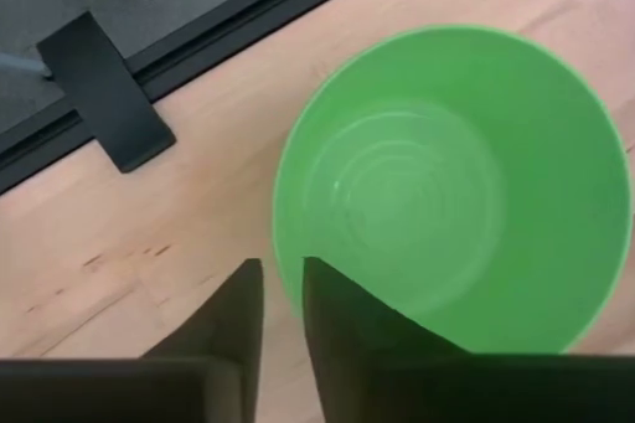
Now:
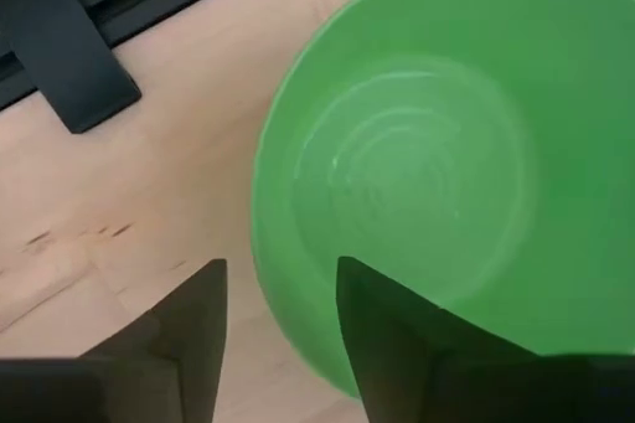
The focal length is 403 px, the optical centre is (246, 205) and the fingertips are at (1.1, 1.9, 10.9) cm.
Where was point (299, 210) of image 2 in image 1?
[308, 226]
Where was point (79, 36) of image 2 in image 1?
[126, 95]
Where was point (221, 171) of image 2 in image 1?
[241, 199]
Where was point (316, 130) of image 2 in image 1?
[321, 159]
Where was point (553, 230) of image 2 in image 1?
[521, 236]
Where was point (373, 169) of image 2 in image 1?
[370, 191]
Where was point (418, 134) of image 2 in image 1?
[403, 162]
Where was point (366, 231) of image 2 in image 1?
[365, 244]
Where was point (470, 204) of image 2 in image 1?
[451, 217]
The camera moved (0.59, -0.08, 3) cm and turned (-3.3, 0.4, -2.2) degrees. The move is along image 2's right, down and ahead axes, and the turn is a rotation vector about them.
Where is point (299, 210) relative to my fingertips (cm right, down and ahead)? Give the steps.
Same point in image 1: (308, 226)
Lens distortion: small
Without the rotation = (308, 226) rotated by (3.3, -0.4, 2.2) degrees = (305, 205)
Disparity in x = 305 - 299 = 6 px, too small to triangulate
Depth ≈ 13.7 cm
Right of the camera = (x - centre x) * depth / focal length = (299 - 246) * 13.7 / 403 = 1.8 cm
Down from the camera = (y - centre y) * depth / focal length = (210 - 205) * 13.7 / 403 = 0.2 cm
From the fingertips = (right, down, depth) - fingertips = (1.8, 0.2, 13.7) - (1.1, 1.9, 10.9) = (0.7, -1.7, 2.8) cm
Would the fingertips close on that exact spot? no
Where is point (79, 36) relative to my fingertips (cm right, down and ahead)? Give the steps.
Same point in image 1: (126, 95)
Lens distortion: small
Without the rotation = (126, 95) rotated by (3.3, -0.4, 2.2) degrees = (126, 65)
Disparity in x = 126 - 79 = 47 px
Pixels from centre = 126 - 246 = -120 px
Depth = (focal length * move right - pixels from centre * move ahead) / disparity = (403 * 0.59 - (-120) * 3) / 47 = (237.77 - (-360)) / 47 = 597.77 / 47 = 12.7 cm
Right of the camera = (x - centre x) * depth / focal length = (79 - 246) * 12.7 / 403 = -5.3 cm
Down from the camera = (y - centre y) * depth / focal length = (36 - 205) * 12.7 / 403 = -5.3 cm
From the fingertips = (right, down, depth) - fingertips = (-5.3, -5.3, 12.7) - (1.1, 1.9, 10.9) = (-6.4, -7.2, 1.8) cm
Would the fingertips close on that exact spot? no
